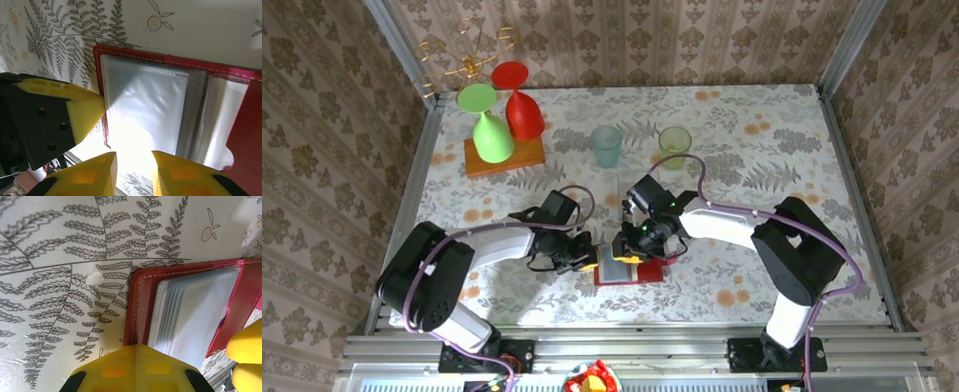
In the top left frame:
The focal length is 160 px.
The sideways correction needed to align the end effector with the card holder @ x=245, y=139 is 5.5 cm to the right.
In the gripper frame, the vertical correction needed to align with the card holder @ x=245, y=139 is 2.0 cm up.
